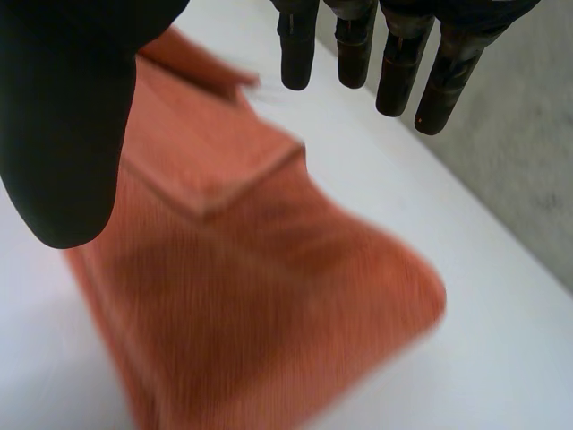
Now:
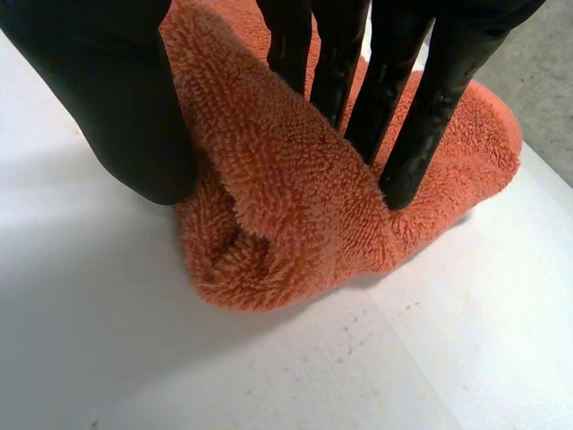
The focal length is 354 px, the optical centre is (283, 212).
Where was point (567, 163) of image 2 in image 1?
[536, 242]
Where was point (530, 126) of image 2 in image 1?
[501, 205]
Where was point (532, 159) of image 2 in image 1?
[502, 240]
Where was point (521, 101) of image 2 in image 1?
[491, 182]
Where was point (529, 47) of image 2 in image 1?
[494, 134]
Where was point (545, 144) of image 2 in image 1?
[515, 223]
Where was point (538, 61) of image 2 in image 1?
[503, 147]
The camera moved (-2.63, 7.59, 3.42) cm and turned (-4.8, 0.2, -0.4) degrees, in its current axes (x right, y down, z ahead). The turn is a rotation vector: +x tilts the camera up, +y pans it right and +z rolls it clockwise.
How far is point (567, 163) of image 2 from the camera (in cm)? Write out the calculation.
Same point in image 1: (536, 242)
Lens distortion: small
Without the rotation = (536, 242) rotated by (4.8, -0.2, 0.4) degrees = (533, 214)
Shift in y = 214 - 163 = 51 px
Pixels from centre = 214 - 212 = 2 px
Depth = (focal length * move down - pixels from centre * move ahead) / shift = (354 * 7.59 - 2 * 3.42) / 51 = (2686.86 - 6.84) / 51 = 2680.02 / 51 = 52.5 cm
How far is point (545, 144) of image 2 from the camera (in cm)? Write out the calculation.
Same point in image 1: (515, 223)
Lens distortion: small
Without the rotation = (515, 223) rotated by (4.8, -0.2, 0.4) degrees = (513, 195)
Shift in y = 195 - 144 = 51 px
Pixels from centre = 195 - 212 = -17 px
Depth = (focal length * move down - pixels from centre * move ahead) / shift = (354 * 7.59 - (-17) * 3.42) / 51 = (2686.86 - (-58.14)) / 51 = 2745 / 51 = 53.8 cm
